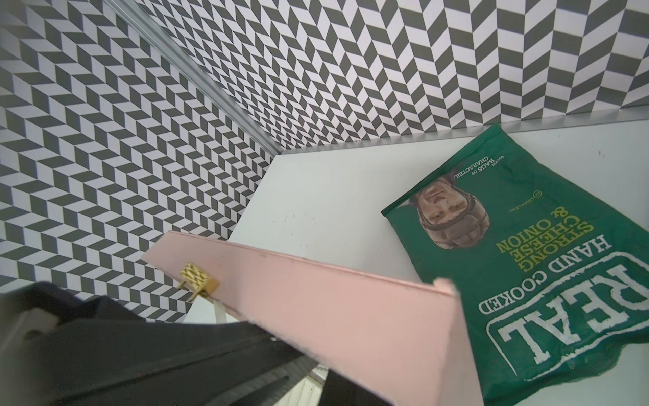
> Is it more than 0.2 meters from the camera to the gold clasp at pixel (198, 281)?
nope
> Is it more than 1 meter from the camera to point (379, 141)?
nope
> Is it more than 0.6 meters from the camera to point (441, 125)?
nope
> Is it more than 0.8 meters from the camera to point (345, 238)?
nope
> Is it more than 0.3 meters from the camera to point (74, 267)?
yep
